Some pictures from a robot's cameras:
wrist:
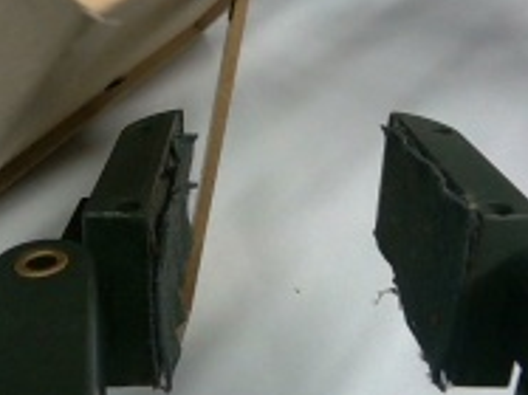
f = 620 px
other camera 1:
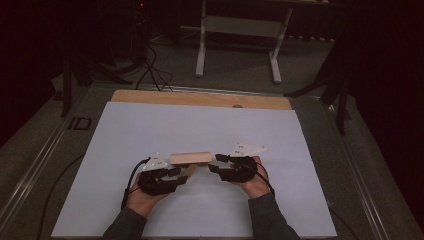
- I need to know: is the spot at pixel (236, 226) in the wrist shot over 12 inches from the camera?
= No
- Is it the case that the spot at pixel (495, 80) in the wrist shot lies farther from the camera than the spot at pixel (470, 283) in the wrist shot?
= Yes
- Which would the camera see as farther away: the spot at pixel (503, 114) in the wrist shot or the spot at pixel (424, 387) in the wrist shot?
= spot at pixel (503, 114) in the wrist shot
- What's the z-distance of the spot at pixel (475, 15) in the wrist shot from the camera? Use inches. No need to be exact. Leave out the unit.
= 11
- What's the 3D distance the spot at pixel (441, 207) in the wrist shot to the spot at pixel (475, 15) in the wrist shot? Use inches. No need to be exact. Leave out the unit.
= 8
